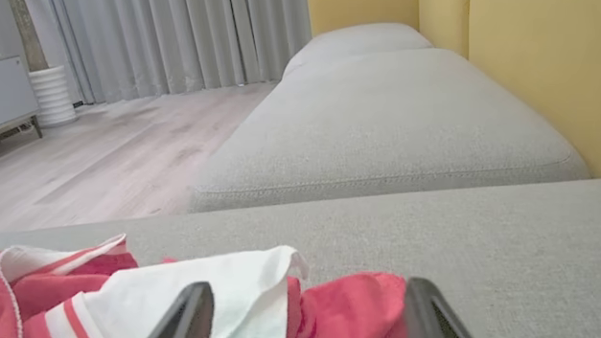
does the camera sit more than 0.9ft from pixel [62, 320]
No

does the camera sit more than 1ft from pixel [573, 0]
Yes

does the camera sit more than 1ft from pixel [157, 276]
No

